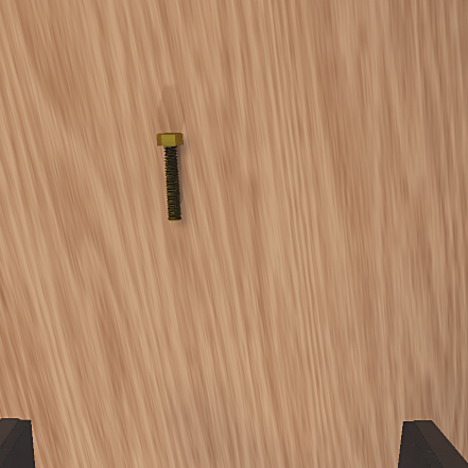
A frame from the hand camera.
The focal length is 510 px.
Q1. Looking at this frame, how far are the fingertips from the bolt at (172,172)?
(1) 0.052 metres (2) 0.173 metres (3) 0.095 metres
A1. (3) 0.095 metres

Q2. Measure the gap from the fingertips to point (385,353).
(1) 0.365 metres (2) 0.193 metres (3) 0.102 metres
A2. (3) 0.102 metres

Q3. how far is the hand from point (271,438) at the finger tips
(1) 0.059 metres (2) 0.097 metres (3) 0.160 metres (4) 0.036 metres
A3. (2) 0.097 metres

